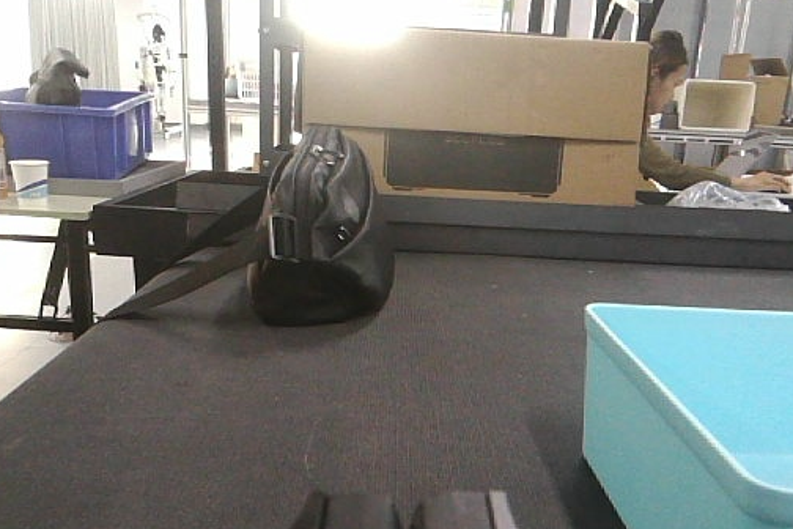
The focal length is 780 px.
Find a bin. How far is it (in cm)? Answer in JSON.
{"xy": [756, 514], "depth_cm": 28.2}
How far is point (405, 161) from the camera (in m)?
1.082
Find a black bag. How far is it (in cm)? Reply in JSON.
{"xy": [320, 232], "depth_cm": 73.3}
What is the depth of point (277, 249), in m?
0.696
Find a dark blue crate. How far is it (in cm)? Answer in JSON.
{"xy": [65, 134], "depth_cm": 166.1}
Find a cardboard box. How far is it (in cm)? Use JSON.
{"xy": [471, 114], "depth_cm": 106.6}
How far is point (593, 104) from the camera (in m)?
1.065
